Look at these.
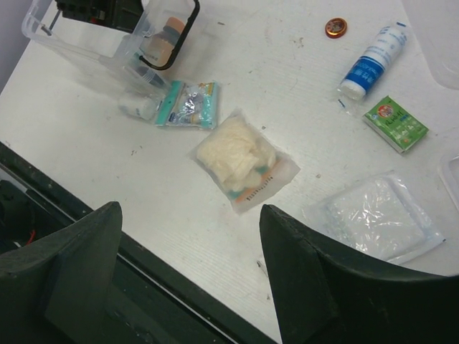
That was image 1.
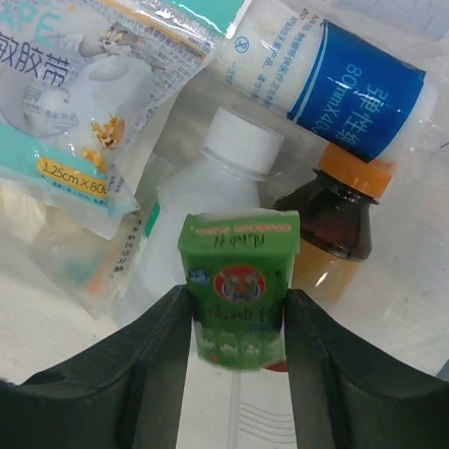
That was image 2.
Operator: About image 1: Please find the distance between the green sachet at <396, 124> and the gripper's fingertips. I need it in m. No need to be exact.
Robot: 0.30 meters
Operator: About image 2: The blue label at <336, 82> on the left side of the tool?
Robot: no
